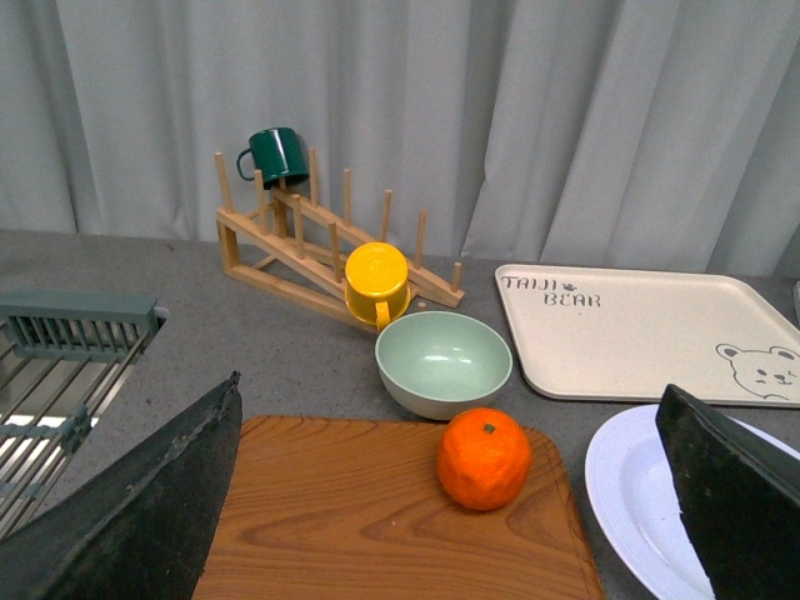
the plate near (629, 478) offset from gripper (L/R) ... Right: 19.1 cm.
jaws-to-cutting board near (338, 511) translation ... Left: 5.9 cm, down: 27.3 cm, forward: 18.4 cm.
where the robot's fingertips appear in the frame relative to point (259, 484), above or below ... Above.
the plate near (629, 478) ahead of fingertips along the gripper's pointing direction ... 22.2 cm.
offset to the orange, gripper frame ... Right: 5.3 cm, down: 21.4 cm, forward: 18.6 cm.
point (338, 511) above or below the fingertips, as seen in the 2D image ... Below.
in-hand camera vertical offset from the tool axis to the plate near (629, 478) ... Down: 27.8 cm.
